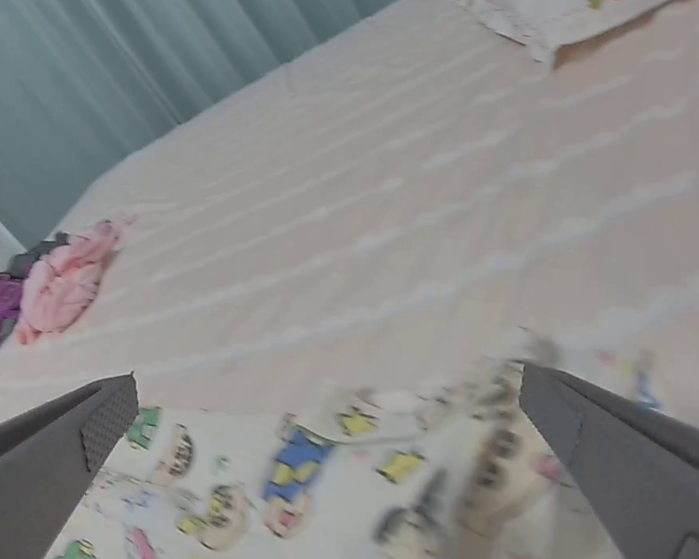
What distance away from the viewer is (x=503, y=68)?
44.0cm

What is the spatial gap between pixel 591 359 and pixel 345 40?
3.379ft

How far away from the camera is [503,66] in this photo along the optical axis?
0.443 m

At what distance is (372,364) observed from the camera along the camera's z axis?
0.917 ft

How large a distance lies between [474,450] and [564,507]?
0.143 ft

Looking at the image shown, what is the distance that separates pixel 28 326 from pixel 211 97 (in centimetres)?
132.3

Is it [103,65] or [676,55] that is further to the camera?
[103,65]

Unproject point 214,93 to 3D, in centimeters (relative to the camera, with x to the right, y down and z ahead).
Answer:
(-58.6, -78.8, 158.1)

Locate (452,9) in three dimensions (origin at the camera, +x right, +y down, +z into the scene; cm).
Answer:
(21.6, -52.3, 68.7)

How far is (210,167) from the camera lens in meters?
0.779

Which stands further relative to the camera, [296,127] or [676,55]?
[296,127]

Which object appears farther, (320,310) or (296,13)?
(296,13)

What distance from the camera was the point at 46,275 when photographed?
605mm

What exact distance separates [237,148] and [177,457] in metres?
0.632

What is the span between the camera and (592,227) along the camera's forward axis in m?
0.250

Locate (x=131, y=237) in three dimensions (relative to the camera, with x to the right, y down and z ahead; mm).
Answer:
(-419, -66, 729)

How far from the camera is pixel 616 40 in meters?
0.352

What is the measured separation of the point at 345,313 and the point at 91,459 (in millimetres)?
251

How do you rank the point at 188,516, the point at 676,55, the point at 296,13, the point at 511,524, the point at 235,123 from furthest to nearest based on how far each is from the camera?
the point at 296,13 > the point at 235,123 > the point at 676,55 > the point at 188,516 > the point at 511,524

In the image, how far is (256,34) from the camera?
1.401m

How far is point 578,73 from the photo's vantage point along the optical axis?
13.99 inches

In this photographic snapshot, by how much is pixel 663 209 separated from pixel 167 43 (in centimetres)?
179.0

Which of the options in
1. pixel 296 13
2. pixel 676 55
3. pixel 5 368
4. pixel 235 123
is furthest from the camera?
pixel 296 13
